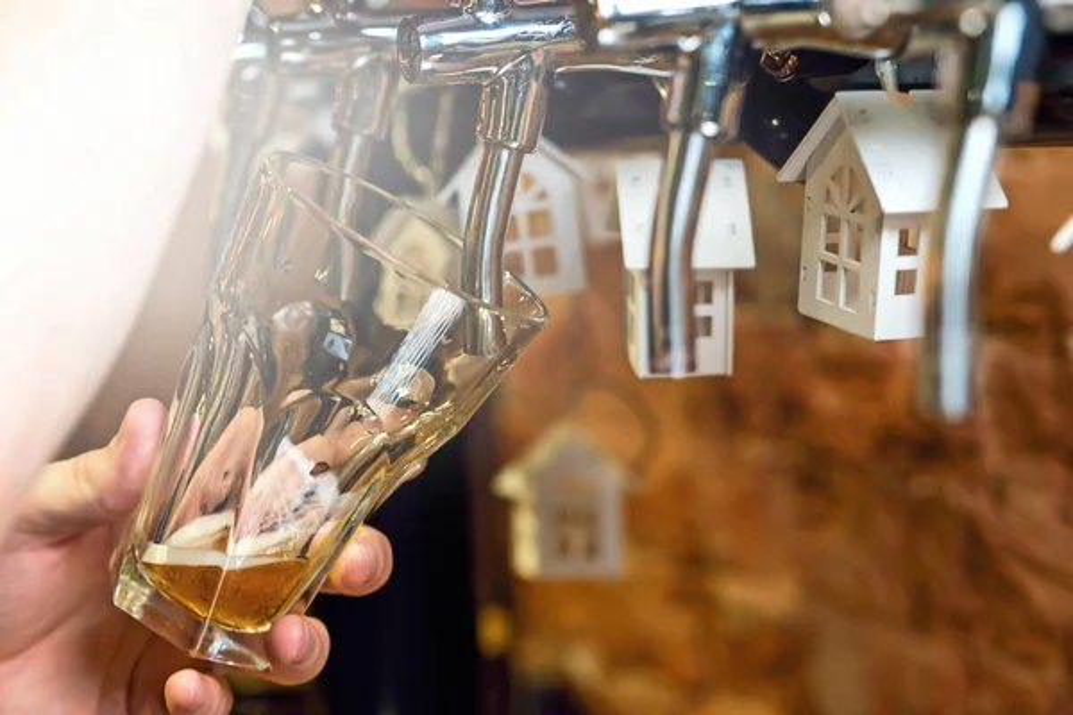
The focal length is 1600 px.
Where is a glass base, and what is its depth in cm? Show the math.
Pixel: (185, 622)
Edges: (117, 583), (270, 669)
Size in pixels = sqrt((270 - 117)^2 + (669 - 583)^2) = 176 px
Actual size ≈ 5.5 cm
Depth = focal length * actual size / size in pixels = 1600 * 5.5 / 176 = 50.0 cm
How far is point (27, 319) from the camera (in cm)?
42.7
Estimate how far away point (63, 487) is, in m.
0.580
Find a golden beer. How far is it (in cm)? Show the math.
Pixel: (226, 585)
Edges: (142, 571), (295, 596)
Size in pixels = sqrt((295 - 142)^2 + (596 - 571)^2) = 155 px
Actual size ≈ 4.8 cm
Depth = focal length * actual size / size in pixels = 1600 * 4.8 / 155 = 49.5 cm
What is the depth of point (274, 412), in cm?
48.0
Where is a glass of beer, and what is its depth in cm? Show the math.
Pixel: (306, 404)
Edges: (174, 644), (413, 211)
Size in pixels = sqrt((413 - 174)^2 + (644 - 211)^2) = 495 px
Actual size ≈ 15.0 cm
Depth = focal length * actual size / size in pixels = 1600 * 15.0 / 495 = 48.5 cm
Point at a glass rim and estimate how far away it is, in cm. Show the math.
Pixel: (385, 254)
Edges: (263, 154), (546, 322)
Size in pixels = sqrt((546 - 263)^2 + (322 - 154)^2) = 329 px
Actual size ≈ 9.9 cm
Depth = focal length * actual size / size in pixels = 1600 * 9.9 / 329 = 48.1 cm
